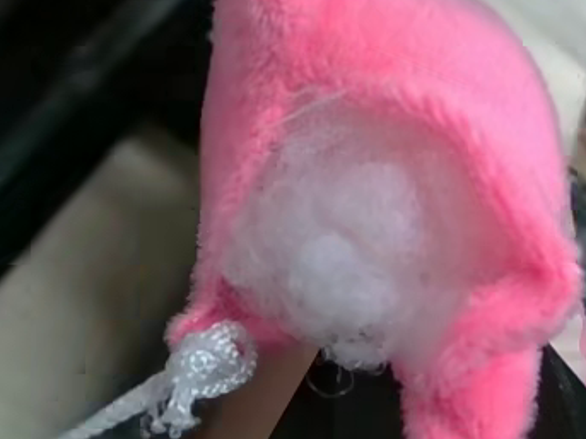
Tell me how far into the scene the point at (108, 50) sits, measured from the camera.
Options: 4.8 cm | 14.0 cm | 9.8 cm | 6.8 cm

14.0 cm

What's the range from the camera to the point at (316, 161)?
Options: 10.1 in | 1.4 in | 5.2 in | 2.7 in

2.7 in

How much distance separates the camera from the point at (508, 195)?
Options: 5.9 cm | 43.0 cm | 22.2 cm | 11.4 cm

5.9 cm

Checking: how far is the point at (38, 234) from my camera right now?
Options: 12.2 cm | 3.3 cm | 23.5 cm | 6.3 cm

12.2 cm

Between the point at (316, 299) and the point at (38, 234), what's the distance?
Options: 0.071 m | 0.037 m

0.071 m

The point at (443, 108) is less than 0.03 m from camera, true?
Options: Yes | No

No

